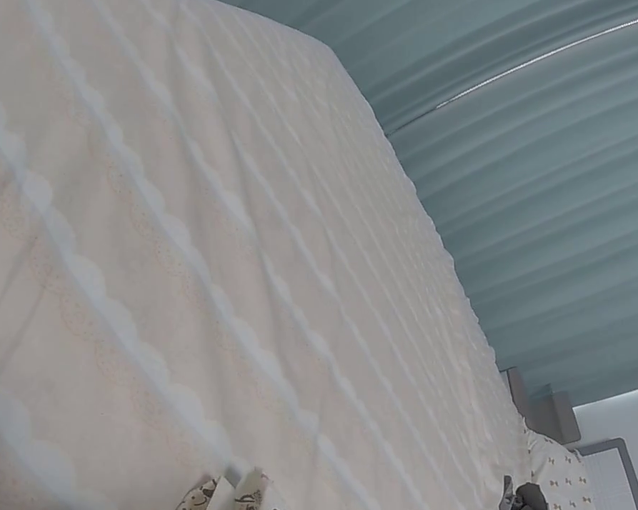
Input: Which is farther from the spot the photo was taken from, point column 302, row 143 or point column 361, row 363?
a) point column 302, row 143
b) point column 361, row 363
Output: a
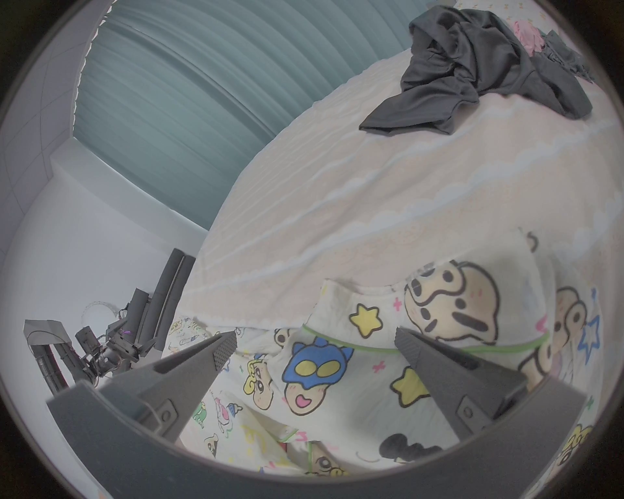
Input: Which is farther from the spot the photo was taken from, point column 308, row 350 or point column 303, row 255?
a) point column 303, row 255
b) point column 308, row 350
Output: a
